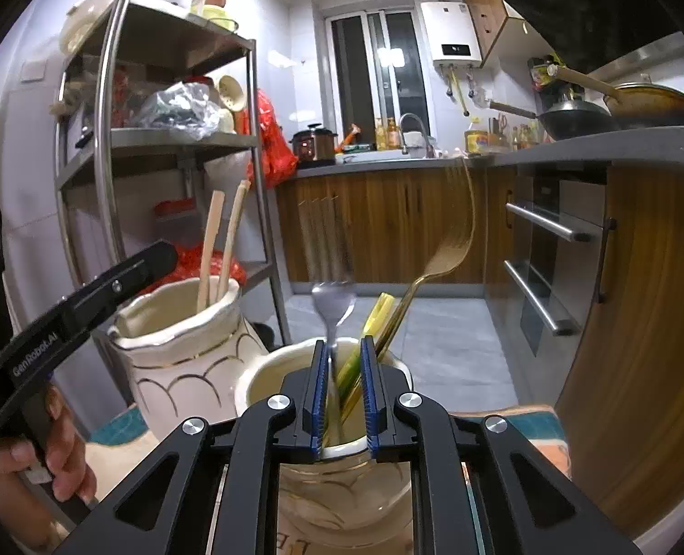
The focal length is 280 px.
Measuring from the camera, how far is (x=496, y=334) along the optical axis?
3.791ft

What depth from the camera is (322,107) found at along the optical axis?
5.777 feet

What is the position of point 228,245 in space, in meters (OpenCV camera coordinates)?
(-0.060, -0.017, 0.141)

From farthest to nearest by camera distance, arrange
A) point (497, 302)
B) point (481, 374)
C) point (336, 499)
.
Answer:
point (497, 302)
point (481, 374)
point (336, 499)

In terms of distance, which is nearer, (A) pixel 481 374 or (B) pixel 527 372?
(B) pixel 527 372

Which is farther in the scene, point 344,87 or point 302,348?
point 344,87

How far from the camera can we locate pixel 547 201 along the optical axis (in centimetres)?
57.2

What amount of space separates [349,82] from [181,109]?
186.4 cm

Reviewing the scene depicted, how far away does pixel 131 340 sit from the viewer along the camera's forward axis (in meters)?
0.10

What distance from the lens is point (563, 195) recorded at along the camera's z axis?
0.47 meters

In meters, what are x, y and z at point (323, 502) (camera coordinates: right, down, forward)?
(-0.008, 0.093, 0.088)

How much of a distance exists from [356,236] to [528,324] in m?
1.05

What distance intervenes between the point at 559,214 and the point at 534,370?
17.34 inches

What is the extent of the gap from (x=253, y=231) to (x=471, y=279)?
1.23m

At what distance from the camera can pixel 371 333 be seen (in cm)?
13.2

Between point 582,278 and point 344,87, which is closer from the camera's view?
point 582,278

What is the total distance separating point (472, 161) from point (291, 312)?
1.30m

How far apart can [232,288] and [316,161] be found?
5.314 feet

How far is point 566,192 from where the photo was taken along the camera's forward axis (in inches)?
17.97

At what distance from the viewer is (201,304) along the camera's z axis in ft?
0.51

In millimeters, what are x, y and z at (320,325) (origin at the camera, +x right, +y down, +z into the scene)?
(-112, 251, 1439)

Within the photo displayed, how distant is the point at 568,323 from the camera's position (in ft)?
1.52

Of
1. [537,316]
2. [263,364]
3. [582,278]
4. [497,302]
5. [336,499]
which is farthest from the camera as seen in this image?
[497,302]
